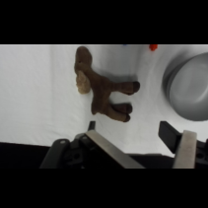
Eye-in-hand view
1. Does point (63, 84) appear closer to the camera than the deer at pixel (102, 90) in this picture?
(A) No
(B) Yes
(A)
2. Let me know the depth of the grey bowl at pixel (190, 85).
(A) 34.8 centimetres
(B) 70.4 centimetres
(A)
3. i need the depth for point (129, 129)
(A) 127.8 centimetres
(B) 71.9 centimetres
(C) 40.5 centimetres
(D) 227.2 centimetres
(C)
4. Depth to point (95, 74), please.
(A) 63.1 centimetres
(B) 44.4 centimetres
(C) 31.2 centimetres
(C)
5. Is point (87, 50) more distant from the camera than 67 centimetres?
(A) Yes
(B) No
(B)
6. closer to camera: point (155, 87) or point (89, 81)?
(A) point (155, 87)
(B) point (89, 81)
(B)
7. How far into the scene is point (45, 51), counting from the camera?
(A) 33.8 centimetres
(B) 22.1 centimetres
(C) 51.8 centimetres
(A)
